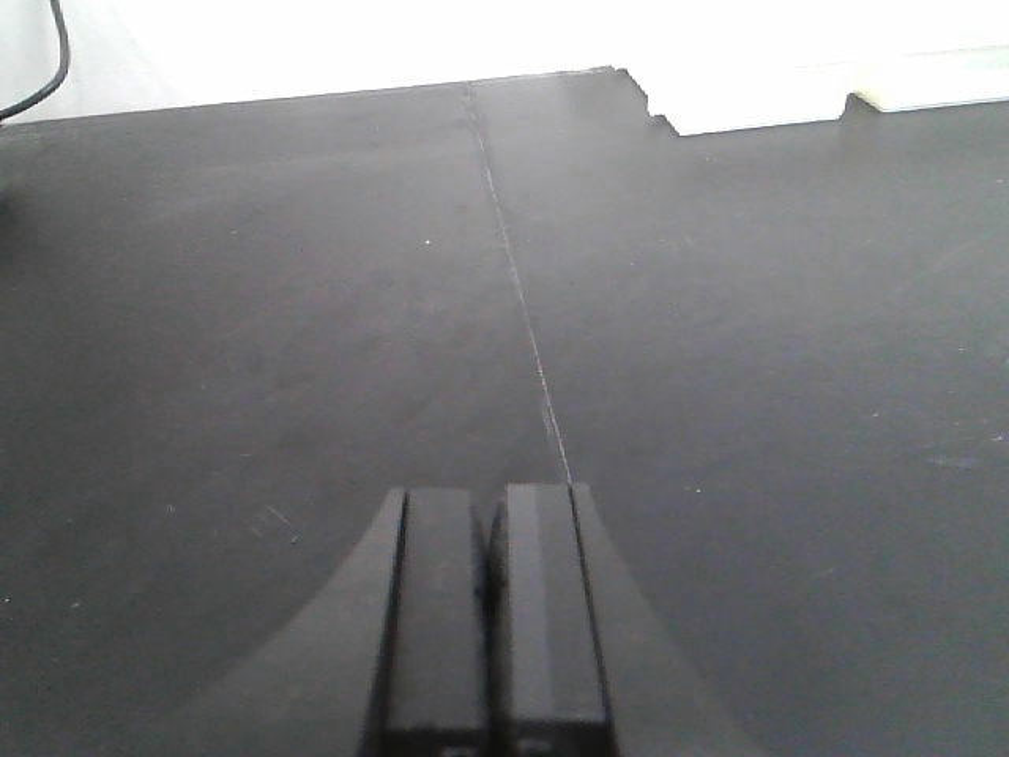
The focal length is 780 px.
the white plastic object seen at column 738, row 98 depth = 23.3 in
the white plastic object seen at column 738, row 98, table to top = 1.8 in
